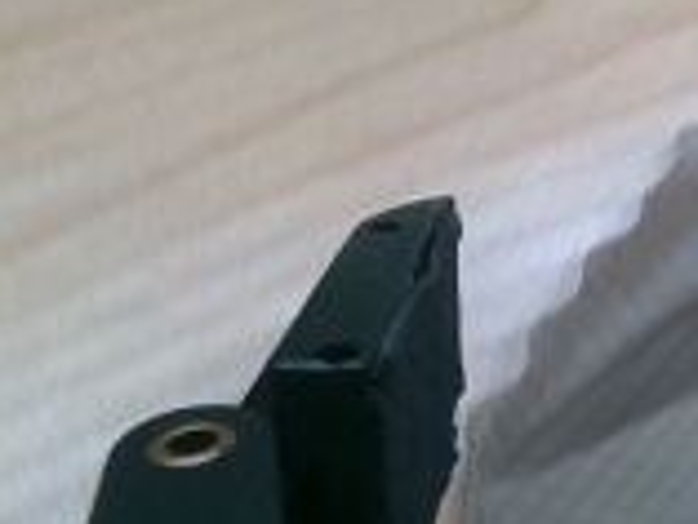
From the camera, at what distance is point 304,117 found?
0.157m

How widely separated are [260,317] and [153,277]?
0.016 metres

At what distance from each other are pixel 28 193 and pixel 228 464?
3.74 inches

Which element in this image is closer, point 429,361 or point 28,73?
point 429,361

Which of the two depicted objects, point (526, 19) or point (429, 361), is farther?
point (526, 19)

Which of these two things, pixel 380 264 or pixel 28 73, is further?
pixel 28 73

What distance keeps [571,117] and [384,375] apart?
0.090m

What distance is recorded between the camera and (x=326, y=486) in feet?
0.250

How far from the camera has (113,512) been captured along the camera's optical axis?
0.218 ft

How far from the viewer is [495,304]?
137mm

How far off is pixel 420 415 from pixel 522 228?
63 millimetres

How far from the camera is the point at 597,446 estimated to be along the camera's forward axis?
110mm

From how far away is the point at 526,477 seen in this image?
0.352ft

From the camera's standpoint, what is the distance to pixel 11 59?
0.168 m

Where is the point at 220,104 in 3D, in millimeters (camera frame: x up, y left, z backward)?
(25, 19, -160)

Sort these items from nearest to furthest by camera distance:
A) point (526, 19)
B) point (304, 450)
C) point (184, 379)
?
point (304, 450), point (184, 379), point (526, 19)

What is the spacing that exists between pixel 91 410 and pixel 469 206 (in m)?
0.058

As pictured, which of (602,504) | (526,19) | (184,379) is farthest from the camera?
(526,19)

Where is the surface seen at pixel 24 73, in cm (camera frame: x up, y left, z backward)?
(3.0, 4.9, -16.7)

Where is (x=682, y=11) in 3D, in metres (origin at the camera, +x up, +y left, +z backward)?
(0.045, -0.059, -0.162)

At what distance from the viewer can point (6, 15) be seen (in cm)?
17.3

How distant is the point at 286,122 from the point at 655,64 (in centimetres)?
6.2

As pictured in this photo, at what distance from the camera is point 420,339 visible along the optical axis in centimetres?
8.6
